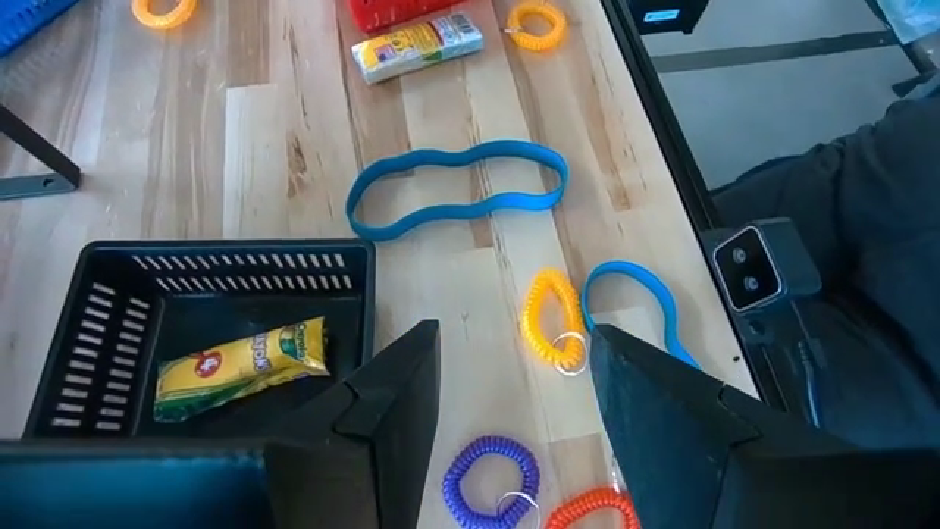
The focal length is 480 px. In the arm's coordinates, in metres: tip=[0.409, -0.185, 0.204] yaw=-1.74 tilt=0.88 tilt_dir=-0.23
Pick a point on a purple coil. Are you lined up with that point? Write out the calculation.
Purple coil: pixel (488, 445)
Going straight down, the gripper lands at: (469, 465)
Gap right in the image: about 0.010 m
Gap up in the image: about 0.010 m
Image right, in the arm's axes = (cos(yaw), sin(yaw)) = (cos(-1.74), sin(-1.74)) = (-0.168, -0.986)
Image up, in the arm's axes = (-sin(yaw), cos(yaw)) = (0.986, -0.168)
Move = gap right * image right + gap up * image up = 0.010 * (-0.168, -0.986) + 0.010 * (0.986, -0.168) = (0.008, -0.012) m
New position = tip + move = (0.409, -0.185) + (0.008, -0.012) = (0.417, -0.197) m
Distance to move = sqrt(0.008^2 + (-0.012)^2) = 0.014 m
Lined up (within 0.02 m)? 0.014 < 0.02, so yes
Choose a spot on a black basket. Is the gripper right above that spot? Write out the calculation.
Black basket: pixel (168, 299)
Going straight down, the gripper lands at: (469, 465)
Gap right in the image: about -0.187 m
Gap up in the image: about 0.093 m
Image right, in the arm's axes = (cos(yaw), sin(yaw)) = (cos(-1.74), sin(-1.74)) = (-0.168, -0.986)
Image up, in the arm's axes = (-sin(yaw), cos(yaw)) = (0.986, -0.168)
Move = gap right * image right + gap up * image up = -0.187 * (-0.168, -0.986) + 0.093 * (0.986, -0.168) = (0.123, 0.169) m
New position = tip + move = (0.409, -0.185) + (0.123, 0.169) = (0.532, -0.016) m
Distance to move = sqrt(0.123^2 + 0.169^2) = 0.209 m
Lined up (within 0.02 m)? 0.209 >= 0.02, so no
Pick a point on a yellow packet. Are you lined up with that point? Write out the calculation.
Yellow packet: pixel (223, 373)
Going straight down, the gripper lands at: (469, 465)
Gap right in the image: about -0.133 m
Gap up in the image: about 0.040 m
Image right, in the arm's axes = (cos(yaw), sin(yaw)) = (cos(-1.74), sin(-1.74)) = (-0.168, -0.986)
Image up, in the arm's axes = (-sin(yaw), cos(yaw)) = (0.986, -0.168)
Move = gap right * image right + gap up * image up = -0.133 * (-0.168, -0.986) + 0.040 * (0.986, -0.168) = (0.062, 0.124) m
New position = tip + move = (0.409, -0.185) + (0.062, 0.124) = (0.471, -0.061) m
Distance to move = sqrt(0.062^2 + 0.124^2) = 0.139 m
Lined up (within 0.02 m)? 0.139 >= 0.02, so no
